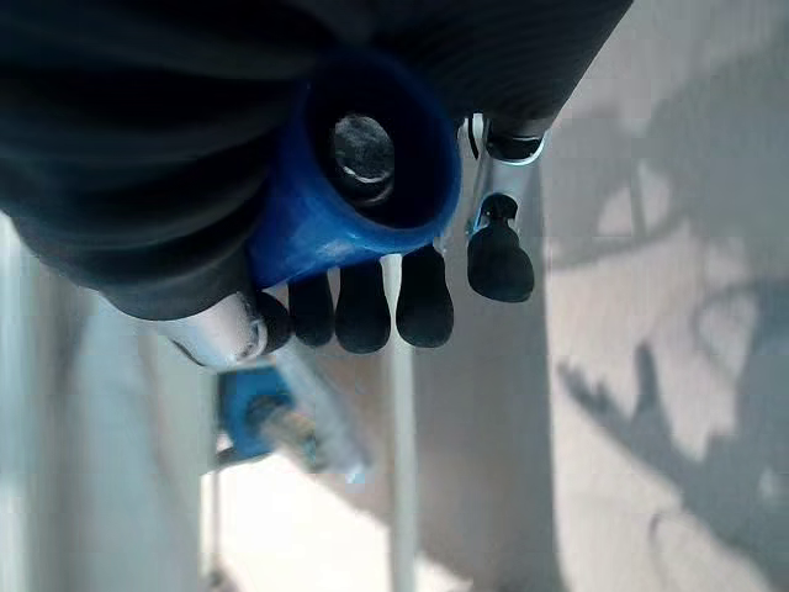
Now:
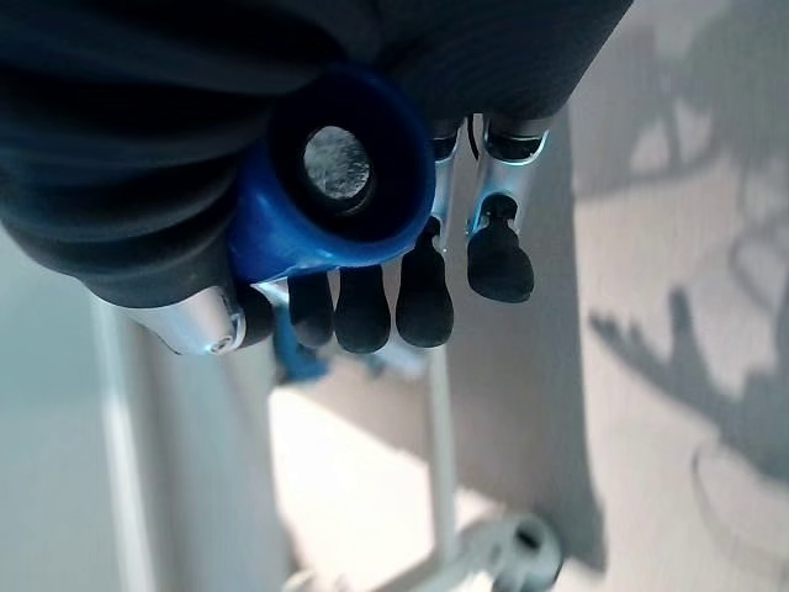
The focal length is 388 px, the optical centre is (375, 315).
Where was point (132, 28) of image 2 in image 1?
on the gripper
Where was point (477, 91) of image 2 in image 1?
on the gripper
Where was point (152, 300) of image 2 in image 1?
on the gripper
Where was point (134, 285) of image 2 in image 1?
on the gripper
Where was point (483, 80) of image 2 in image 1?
on the gripper
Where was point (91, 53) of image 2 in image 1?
on the gripper
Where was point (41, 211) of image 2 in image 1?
on the gripper
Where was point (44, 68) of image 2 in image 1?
on the gripper
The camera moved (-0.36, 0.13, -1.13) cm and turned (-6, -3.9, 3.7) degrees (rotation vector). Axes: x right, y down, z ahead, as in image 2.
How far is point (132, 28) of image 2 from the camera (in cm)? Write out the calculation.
Same point in image 1: it moves with the camera, so can't triangulate
Estimated depth ≈ 3.6 cm
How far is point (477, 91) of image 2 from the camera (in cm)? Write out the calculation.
Same point in image 1: it moves with the camera, so can't triangulate
Estimated depth ≈ 8.2 cm
